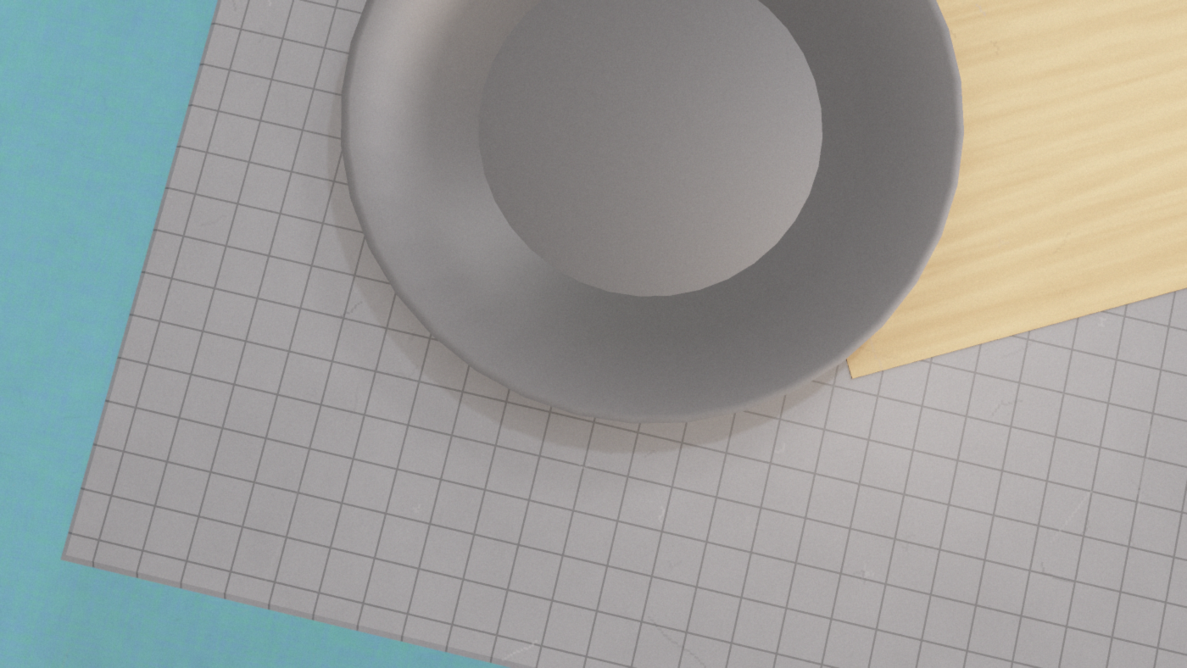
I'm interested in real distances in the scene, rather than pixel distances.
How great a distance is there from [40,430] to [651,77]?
0.96 m

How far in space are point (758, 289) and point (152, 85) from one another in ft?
3.26

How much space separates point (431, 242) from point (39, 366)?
93.7cm

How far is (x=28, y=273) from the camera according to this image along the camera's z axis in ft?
4.39

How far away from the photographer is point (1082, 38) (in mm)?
513

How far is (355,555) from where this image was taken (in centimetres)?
49.1

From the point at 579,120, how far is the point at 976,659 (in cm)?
21.2

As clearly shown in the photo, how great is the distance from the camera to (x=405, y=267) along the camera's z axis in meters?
0.48

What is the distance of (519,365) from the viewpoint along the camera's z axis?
0.48 metres

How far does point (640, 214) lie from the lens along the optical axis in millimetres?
501

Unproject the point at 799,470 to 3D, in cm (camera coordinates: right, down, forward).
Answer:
(6.5, 4.3, 49.4)

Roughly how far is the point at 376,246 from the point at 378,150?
0.03 meters

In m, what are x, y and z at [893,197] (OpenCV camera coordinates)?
(0.095, -0.043, 0.491)

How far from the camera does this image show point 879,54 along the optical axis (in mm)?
500

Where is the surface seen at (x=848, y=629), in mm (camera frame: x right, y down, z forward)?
(80, 93, 487)

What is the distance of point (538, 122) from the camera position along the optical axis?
506mm

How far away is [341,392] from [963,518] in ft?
0.66

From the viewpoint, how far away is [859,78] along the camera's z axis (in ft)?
1.65
